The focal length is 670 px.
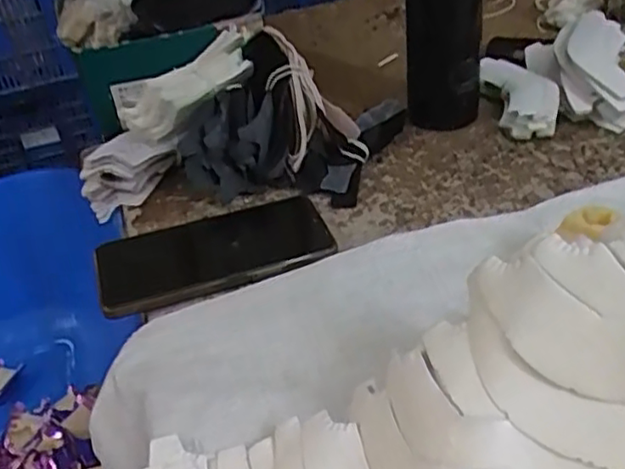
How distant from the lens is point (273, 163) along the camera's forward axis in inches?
21.13

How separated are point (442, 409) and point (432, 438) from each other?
0.013 m

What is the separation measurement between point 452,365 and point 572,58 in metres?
0.425

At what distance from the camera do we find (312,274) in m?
0.431

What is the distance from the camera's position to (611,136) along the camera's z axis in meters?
0.568

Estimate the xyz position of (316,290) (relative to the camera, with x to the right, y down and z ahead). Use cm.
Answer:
(0.2, 3.5, 41.7)

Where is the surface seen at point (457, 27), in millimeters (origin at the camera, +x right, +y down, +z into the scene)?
(129, -184, 594)

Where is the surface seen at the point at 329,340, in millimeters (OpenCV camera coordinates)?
(10, 63, 399)

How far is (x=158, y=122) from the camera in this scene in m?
0.563

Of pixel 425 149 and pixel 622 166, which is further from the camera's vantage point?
pixel 425 149

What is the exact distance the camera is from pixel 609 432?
0.246m

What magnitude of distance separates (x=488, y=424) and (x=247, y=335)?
172mm

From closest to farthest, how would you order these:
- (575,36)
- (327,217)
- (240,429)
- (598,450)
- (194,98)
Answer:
1. (598,450)
2. (240,429)
3. (327,217)
4. (194,98)
5. (575,36)

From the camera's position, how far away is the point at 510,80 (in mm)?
647

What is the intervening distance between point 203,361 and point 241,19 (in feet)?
1.195

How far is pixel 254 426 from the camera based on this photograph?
0.354m

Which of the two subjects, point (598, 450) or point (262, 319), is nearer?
point (598, 450)

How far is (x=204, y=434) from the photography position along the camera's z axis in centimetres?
34.7

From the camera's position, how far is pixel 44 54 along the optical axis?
5.445 ft

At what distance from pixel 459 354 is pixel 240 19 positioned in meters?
0.448

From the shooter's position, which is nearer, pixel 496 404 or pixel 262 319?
pixel 496 404

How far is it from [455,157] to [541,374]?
0.337m

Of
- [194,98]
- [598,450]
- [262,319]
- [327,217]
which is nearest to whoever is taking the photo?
[598,450]
